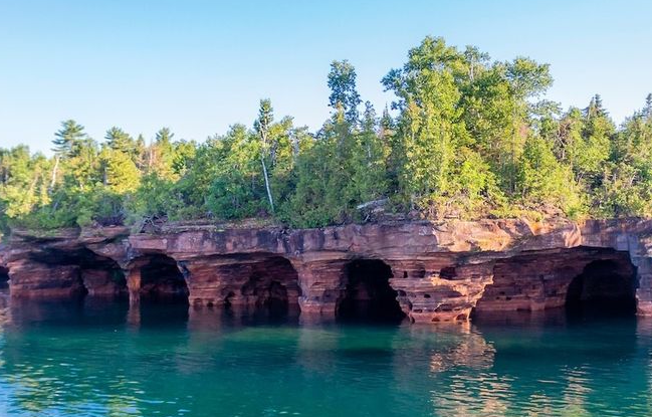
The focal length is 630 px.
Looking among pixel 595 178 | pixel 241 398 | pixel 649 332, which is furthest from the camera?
pixel 595 178

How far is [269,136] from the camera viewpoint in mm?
51990

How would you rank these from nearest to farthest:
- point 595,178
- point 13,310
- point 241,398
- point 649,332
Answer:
point 241,398, point 649,332, point 595,178, point 13,310

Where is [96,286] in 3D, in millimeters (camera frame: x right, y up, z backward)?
(-22405, -7710, -62774)

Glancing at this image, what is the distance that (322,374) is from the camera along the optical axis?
2754 cm

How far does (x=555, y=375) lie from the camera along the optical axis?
2639 cm

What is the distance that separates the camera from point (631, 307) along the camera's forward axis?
44.9 metres

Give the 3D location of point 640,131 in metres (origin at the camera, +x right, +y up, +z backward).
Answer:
(21.63, 5.32, -42.69)

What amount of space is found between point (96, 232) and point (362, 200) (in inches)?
943

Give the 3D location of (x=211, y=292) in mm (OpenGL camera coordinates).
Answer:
(-9140, -6772, -50835)

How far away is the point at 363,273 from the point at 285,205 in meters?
10.3

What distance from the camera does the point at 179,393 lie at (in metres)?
25.1

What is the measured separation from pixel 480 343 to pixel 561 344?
13.6ft

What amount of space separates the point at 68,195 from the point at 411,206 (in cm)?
3471

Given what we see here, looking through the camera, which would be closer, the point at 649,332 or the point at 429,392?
the point at 429,392

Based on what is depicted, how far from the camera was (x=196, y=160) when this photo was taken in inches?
2065

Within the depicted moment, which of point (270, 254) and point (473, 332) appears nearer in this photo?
point (473, 332)

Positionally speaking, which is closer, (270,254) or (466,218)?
(466,218)

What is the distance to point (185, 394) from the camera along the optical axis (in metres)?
24.9

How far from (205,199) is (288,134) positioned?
8.93m

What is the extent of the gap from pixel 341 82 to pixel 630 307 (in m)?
28.5

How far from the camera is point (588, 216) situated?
38.6 metres

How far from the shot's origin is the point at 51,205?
190 ft
